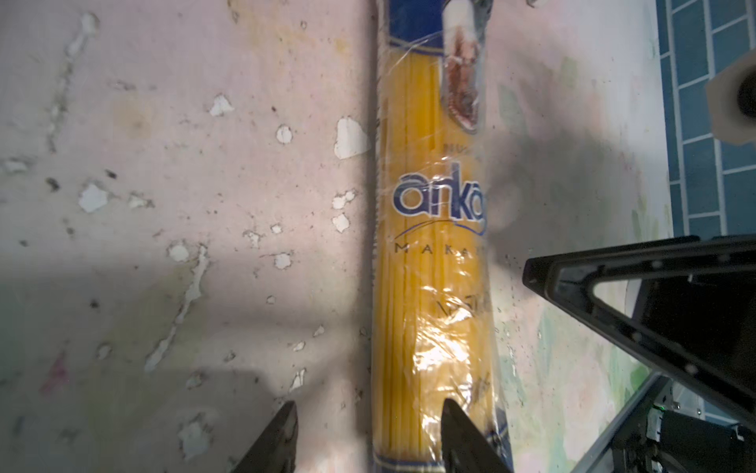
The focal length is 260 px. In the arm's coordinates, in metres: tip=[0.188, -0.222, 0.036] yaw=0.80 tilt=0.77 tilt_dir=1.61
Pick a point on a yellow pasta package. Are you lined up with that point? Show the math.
Yellow pasta package: pixel (434, 343)
Where the gripper would land, going straight down: (338, 380)
Error right in the picture ≈ 0.026 m
Error up in the picture ≈ 0.018 m
Picture right, in the arm's axes = (cos(yaw), sin(yaw)) = (cos(0.80), sin(0.80)) = (0.697, 0.717)
Picture up, in the arm's axes = (-sin(yaw), cos(yaw)) = (-0.717, 0.697)
Move = error right · picture right + error up · picture up = 0.026 · (0.697, 0.717) + 0.018 · (-0.717, 0.697) = (0.005, 0.031) m
New position = tip + move = (0.188, -0.222) + (0.005, 0.031) = (0.193, -0.191) m
Length of the move = √(0.005² + 0.031²) = 0.031 m
Lined up (within 0.02 m)? 0.031 ≥ 0.02, so no
